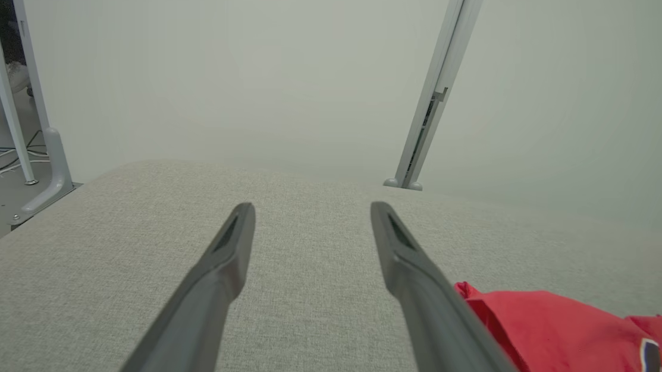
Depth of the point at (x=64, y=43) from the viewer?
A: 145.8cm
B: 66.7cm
B
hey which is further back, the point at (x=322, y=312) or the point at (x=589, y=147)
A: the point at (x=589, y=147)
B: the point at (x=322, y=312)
A
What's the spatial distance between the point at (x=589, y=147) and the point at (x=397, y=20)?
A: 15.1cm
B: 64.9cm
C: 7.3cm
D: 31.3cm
B
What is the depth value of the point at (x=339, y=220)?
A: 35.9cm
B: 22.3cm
A
